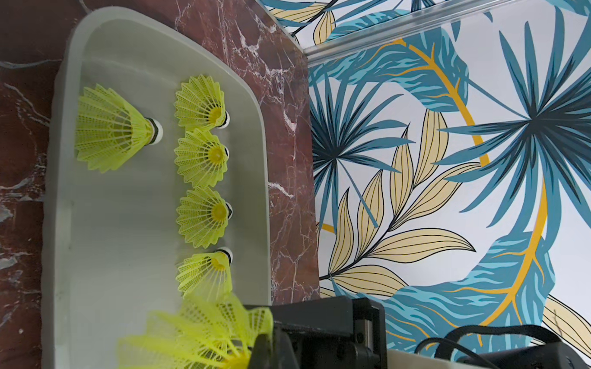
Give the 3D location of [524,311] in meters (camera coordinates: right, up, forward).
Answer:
(0.447, -0.234, 0.617)

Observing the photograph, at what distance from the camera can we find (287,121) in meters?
0.633

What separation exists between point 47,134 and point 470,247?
2.426 feet

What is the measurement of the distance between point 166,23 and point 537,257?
0.753 metres

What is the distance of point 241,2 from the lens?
1.622 ft

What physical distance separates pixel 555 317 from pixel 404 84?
53.4 centimetres

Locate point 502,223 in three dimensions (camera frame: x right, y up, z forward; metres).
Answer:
(0.421, -0.074, 0.637)

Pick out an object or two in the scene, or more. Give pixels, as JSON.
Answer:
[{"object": "box", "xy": [53, 192]}]

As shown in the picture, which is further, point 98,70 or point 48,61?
point 98,70

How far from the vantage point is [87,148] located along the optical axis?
23.3cm

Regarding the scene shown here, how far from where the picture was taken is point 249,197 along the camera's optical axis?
40.6 centimetres

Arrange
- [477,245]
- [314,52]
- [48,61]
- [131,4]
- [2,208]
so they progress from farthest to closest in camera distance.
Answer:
1. [314,52]
2. [477,245]
3. [131,4]
4. [48,61]
5. [2,208]

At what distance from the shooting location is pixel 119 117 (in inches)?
9.32

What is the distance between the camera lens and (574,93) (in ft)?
1.964

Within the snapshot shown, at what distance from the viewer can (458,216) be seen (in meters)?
0.670

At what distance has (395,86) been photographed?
2.415ft

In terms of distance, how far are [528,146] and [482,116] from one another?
9.7 centimetres

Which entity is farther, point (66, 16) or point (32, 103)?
point (66, 16)
